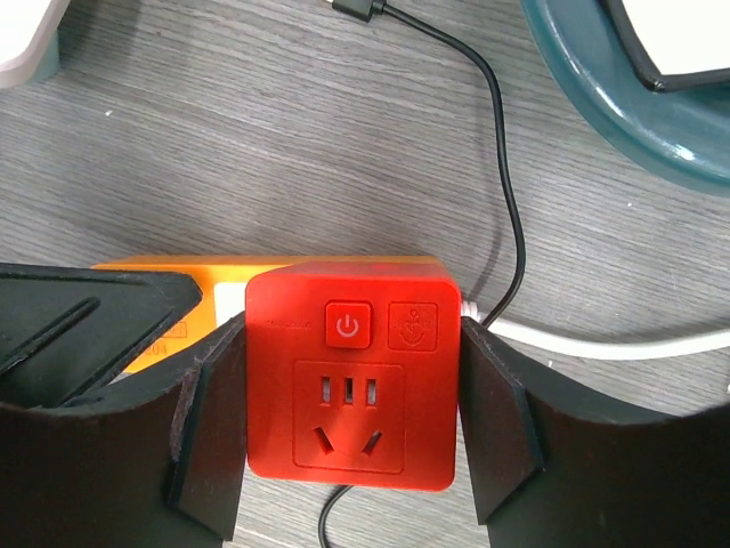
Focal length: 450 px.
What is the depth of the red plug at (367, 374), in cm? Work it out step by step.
Physical span ≈ 5.7 cm
Opposite edges: (247, 373), (457, 376)
Span in pixels = √((457 − 247)² + (376 − 373)²) = 210 px
Distance from the camera = focal length × physical span ÷ span in pixels = 450 × 5.7 ÷ 210 = 12.2 cm
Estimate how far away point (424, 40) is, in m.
0.19
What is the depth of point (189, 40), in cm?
20.0
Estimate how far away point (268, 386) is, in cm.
12.1
